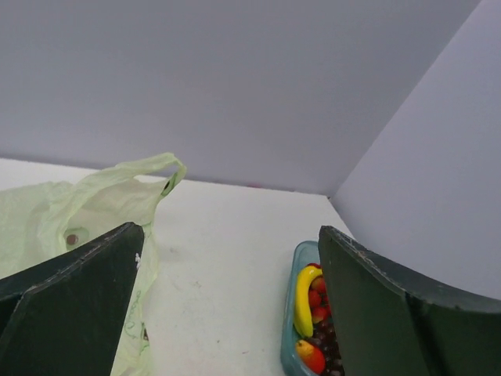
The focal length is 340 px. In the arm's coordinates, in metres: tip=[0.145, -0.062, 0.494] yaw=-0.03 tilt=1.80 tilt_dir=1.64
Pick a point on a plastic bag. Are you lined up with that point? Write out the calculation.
Plastic bag: pixel (37, 219)
Where the gripper would land, going straight down: below the picture
Offset right in the picture ~ -0.173 m
Offset up in the picture ~ 0.244 m
Picture right, in the arm's axes = (cos(yaw), sin(yaw)) = (cos(-0.03), sin(-0.03)) = (1.000, -0.030)
Picture up, in the arm's axes = (-sin(yaw), cos(yaw)) = (0.030, 1.000)
Move = offset right * picture right + offset up * picture up = -0.173 * (1.000, -0.030) + 0.244 * (0.030, 1.000) = (-0.166, 0.249) m
Target = tip + move = (0.145, -0.062) + (-0.166, 0.249) = (-0.021, 0.187) m
Length of the move = sqrt((-0.166)**2 + 0.249**2) = 0.299 m
Lined up (within 0.02 m)? 0.299 >= 0.02, so no
